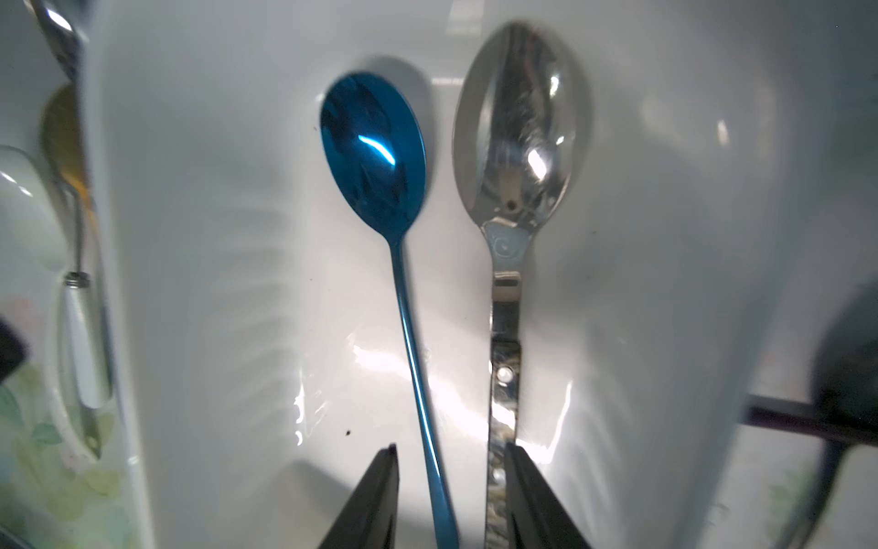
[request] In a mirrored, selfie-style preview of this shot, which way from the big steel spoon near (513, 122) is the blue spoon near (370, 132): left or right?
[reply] right
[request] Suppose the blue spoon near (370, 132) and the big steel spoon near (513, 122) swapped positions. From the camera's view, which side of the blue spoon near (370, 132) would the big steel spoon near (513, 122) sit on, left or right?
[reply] left
